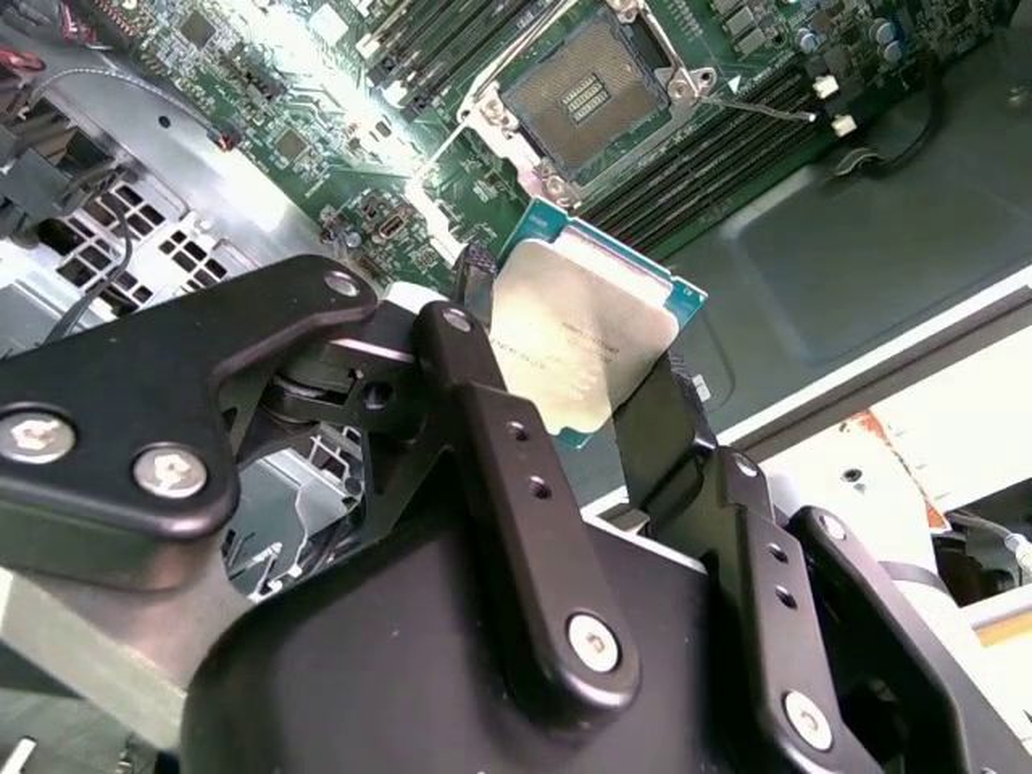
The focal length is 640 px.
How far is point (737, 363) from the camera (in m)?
0.248
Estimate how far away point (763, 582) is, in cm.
8.7
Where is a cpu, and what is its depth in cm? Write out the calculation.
Location: (589, 345)
Edges: (493, 284), (645, 373)
Size in pixels = √((645 − 493)² + (373 − 284)²) = 176 px
Physical size ≈ 4.2 cm
Distance = focal length × physical size / size in pixels = 640 × 4.2 / 176 = 15.3 cm
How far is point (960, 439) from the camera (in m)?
0.431
